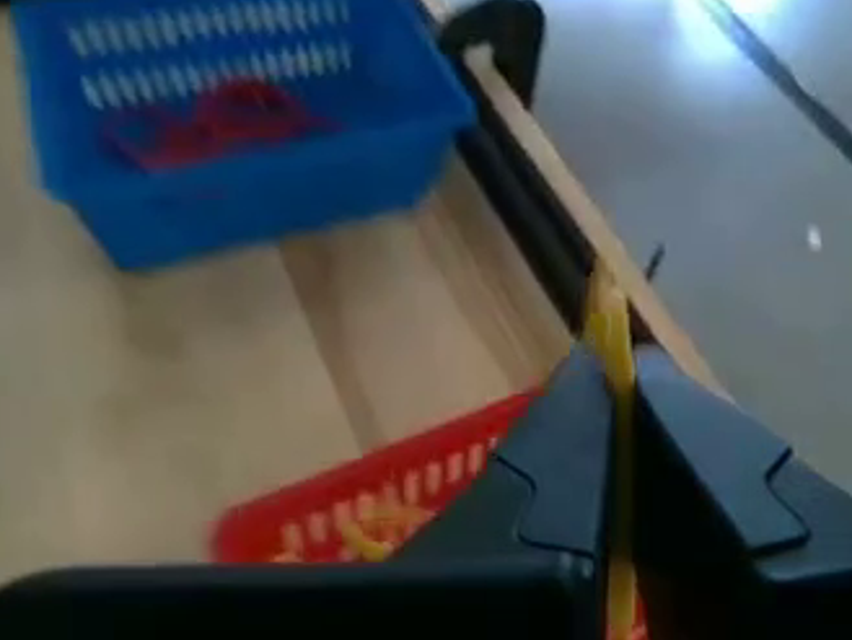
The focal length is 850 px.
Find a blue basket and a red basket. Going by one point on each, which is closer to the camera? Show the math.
Blue basket: pixel (312, 29), depth ≈ 39.1 cm
Red basket: pixel (376, 498), depth ≈ 23.8 cm
Comparison: 23.8 < 39.1
Closer to the camera: red basket
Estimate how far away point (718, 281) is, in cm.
157.1
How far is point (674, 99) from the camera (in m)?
1.921
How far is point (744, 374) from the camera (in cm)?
143.8
